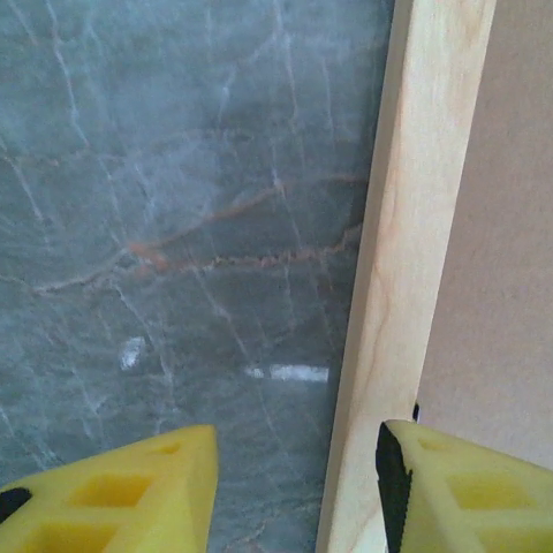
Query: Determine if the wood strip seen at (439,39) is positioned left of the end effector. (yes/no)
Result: No
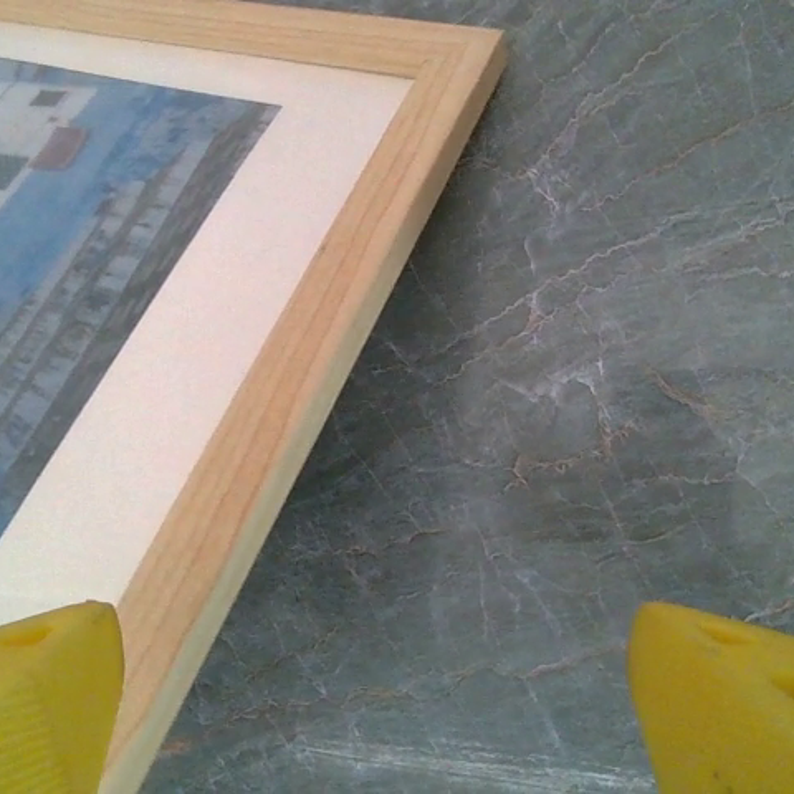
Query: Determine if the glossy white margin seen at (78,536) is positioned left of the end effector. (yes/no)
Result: Yes
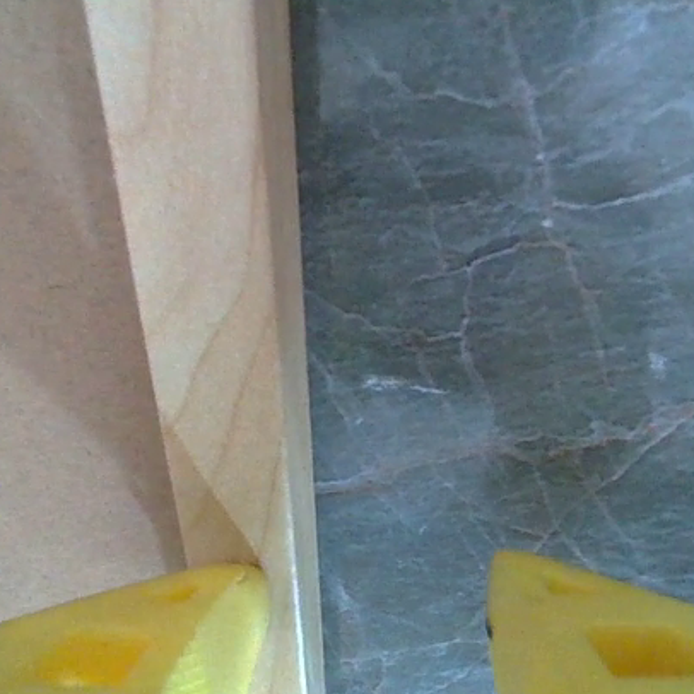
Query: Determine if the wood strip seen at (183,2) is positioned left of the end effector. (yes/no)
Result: Yes
